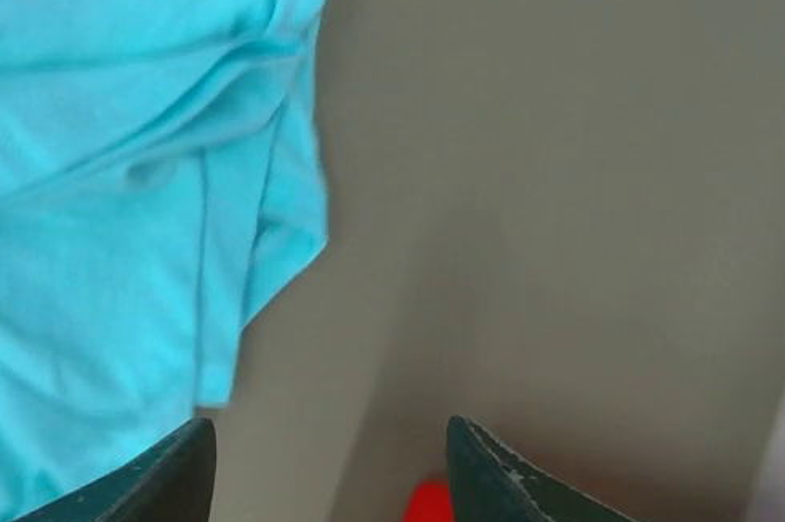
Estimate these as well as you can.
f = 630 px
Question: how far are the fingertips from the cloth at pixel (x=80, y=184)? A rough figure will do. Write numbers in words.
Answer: fourteen centimetres

